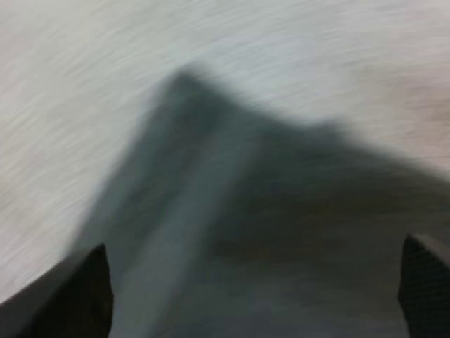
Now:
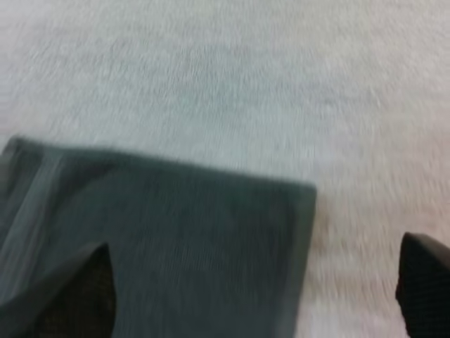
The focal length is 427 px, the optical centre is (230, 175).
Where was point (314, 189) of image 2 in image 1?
out of view
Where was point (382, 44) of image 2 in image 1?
out of view
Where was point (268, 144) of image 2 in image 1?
out of view
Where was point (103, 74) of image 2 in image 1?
out of view
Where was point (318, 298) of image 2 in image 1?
out of view
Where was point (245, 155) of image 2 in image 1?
out of view
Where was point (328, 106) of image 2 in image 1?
out of view
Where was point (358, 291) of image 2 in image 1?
out of view
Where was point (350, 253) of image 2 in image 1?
out of view
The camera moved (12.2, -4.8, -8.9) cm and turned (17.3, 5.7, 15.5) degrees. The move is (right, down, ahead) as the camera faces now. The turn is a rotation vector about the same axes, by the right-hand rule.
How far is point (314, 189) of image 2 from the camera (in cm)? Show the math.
Same point in image 1: out of view, so can't triangulate
Depth: about 31.9 cm
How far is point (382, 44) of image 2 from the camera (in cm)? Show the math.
Same point in image 1: out of view, so can't triangulate
Depth: about 33.9 cm
